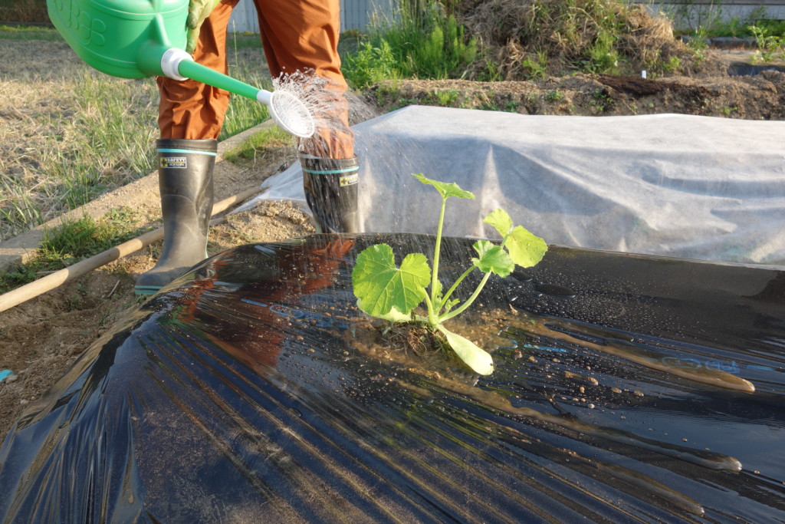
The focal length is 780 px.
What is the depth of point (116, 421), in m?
1.078
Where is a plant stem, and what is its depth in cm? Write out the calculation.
Pixel: (435, 257)
Endpoints: (434, 324), (444, 196)
Apparent size = √((444 - 434)² + (324 - 196)²) = 128 px
True size ≈ 20.9 cm
Distance = focal length × true size / apparent size = 780 × 20.9 / 128 = 127.4 cm
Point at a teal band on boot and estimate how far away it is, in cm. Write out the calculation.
Pixel: (188, 152)
Endpoints: (158, 150), (218, 153)
Apparent size = √((218 - 158)² + (153 - 150)²) = 60 px
True size ≈ 13.6 cm
Distance = focal length × true size / apparent size = 780 × 13.6 / 60 = 176.8 cm
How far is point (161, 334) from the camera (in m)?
1.234
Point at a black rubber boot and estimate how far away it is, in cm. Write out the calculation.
Pixel: (182, 207)
Endpoints: (155, 292), (194, 140)
Apparent size = √((194 - 155)² + (292 - 140)²) = 157 px
True size ≈ 35.7 cm
Distance = focal length × true size / apparent size = 780 × 35.7 / 157 = 177.4 cm
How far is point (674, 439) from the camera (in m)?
1.064
